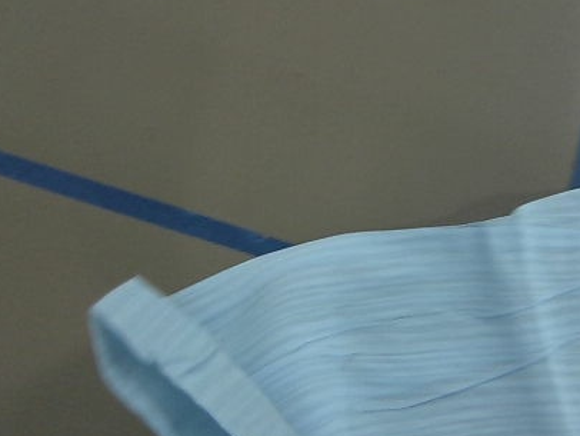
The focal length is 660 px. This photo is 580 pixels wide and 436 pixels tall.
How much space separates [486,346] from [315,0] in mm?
176

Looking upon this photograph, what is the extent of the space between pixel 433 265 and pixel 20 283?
6.71 inches

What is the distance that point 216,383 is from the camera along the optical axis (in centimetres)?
25.4

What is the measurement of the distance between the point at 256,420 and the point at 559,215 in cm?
16.0

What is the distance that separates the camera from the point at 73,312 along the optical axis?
0.277 m

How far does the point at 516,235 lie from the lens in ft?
0.944

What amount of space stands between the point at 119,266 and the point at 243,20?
4.89 inches

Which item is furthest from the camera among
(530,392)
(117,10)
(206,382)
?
(117,10)

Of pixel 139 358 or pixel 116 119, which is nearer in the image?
pixel 139 358

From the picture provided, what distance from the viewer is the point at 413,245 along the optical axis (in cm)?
28.6

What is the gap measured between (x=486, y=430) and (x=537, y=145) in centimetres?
13.1

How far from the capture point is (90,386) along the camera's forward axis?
0.272 meters

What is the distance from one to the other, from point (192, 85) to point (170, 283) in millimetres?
89

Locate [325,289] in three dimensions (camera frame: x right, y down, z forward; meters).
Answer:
(0.015, 0.030, 0.278)

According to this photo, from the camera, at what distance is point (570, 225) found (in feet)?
0.960

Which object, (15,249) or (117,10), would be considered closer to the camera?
(15,249)

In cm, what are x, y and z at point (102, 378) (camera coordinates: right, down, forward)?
(-7.4, 6.3, 27.2)

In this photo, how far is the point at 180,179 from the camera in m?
0.290

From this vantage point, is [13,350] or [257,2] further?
[257,2]

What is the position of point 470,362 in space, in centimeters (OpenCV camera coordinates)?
(7.5, 6.0, 27.7)

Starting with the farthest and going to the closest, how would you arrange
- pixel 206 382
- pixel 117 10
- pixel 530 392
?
pixel 117 10, pixel 530 392, pixel 206 382

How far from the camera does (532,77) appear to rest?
311mm

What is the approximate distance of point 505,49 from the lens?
1.027ft
